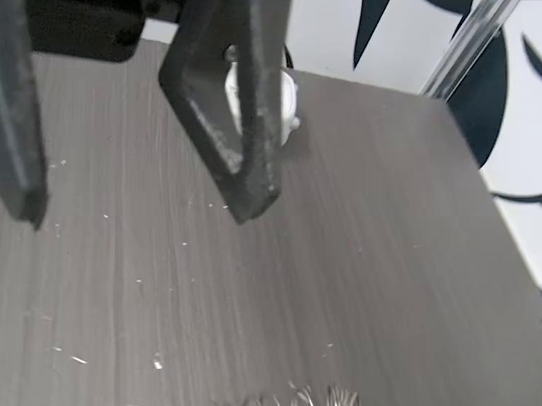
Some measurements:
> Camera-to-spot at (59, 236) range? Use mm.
Roughly 390mm.
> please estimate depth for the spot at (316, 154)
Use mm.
Roughly 584mm.
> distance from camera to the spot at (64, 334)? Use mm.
Roughly 337mm.
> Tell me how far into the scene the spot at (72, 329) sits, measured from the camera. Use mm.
Roughly 341mm.
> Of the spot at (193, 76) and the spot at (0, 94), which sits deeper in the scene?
The spot at (193, 76).
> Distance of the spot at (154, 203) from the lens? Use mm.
Roughly 448mm.
